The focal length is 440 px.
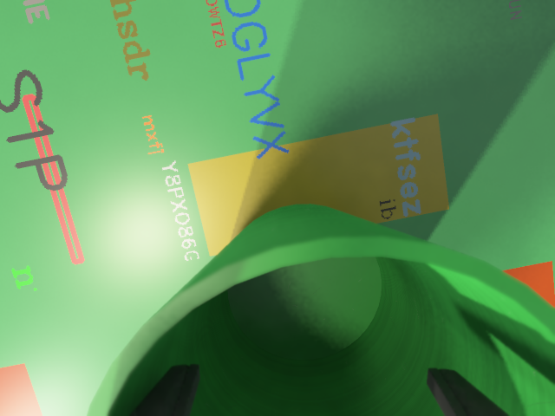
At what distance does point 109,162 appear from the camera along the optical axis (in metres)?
0.157

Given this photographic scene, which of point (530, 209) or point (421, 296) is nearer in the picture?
point (421, 296)

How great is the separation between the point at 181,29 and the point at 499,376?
138 millimetres

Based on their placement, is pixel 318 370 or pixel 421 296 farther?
pixel 318 370

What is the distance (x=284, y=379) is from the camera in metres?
0.158

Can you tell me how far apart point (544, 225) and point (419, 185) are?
0.051m

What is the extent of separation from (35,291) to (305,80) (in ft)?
0.419

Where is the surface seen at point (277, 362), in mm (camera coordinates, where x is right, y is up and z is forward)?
(0, -58, 165)

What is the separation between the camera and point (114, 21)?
0.148 m

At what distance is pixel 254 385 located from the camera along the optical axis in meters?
0.149

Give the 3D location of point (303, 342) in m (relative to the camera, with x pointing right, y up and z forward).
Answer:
(0.010, -0.052, 0.169)

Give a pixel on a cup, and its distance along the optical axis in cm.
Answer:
(340, 326), 16.8 cm

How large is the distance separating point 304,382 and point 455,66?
12.4 cm

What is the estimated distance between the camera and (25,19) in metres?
0.147

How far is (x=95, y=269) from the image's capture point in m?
0.165

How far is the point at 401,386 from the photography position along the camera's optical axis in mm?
137

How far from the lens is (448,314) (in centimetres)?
11.5

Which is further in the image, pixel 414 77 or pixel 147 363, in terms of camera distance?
pixel 414 77
